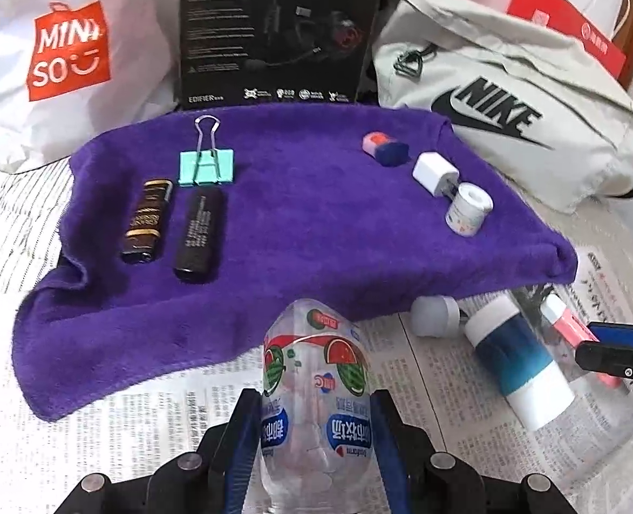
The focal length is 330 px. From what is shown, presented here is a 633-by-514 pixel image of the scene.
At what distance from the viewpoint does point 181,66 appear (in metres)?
0.305

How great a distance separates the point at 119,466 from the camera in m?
0.110

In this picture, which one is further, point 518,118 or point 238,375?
point 518,118

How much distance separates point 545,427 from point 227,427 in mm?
185

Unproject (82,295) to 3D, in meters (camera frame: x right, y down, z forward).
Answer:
(-0.120, 0.015, 0.139)

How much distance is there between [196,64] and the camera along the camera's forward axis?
30.8 cm

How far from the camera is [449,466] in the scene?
6.5 cm

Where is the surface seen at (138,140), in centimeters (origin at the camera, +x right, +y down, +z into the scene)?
(-15.1, -10.7, 24.6)

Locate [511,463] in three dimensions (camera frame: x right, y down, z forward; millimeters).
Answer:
(108, 107, 131)

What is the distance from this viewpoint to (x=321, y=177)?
26.5cm

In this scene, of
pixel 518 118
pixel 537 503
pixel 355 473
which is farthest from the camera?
pixel 518 118

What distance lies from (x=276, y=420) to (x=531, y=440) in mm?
158

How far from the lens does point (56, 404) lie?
0.116 m

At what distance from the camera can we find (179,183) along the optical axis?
0.237m

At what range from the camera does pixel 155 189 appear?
8.69 inches

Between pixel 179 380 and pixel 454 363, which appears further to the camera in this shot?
pixel 454 363

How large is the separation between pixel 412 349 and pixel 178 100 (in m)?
0.365

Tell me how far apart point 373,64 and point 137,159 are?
0.303 metres

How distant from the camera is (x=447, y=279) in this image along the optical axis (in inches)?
7.02

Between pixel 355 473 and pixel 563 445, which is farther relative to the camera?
pixel 563 445

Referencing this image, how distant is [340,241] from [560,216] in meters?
0.306

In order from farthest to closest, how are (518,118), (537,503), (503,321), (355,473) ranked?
(518,118) → (503,321) → (355,473) → (537,503)
